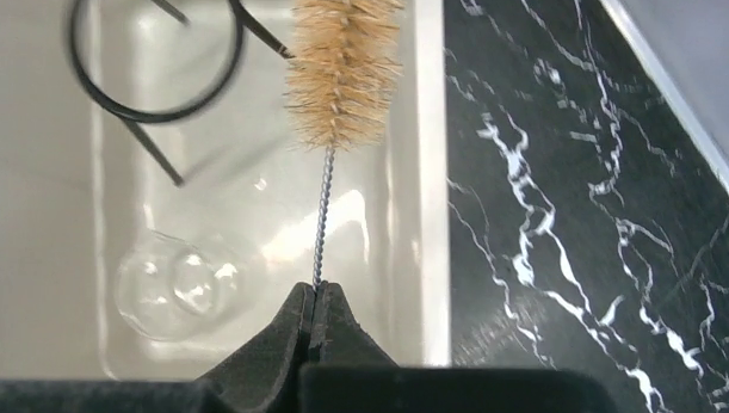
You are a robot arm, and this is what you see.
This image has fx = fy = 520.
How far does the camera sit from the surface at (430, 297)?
It's 20.7 cm away.

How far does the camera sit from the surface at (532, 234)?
It's 35.0 cm away.

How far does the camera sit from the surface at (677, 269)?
It's 34.9 cm away.

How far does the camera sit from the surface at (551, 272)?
It's 34.9 cm away.

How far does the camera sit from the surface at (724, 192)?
It's 35.1 cm away.

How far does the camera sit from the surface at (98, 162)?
It's 30.5 cm away.

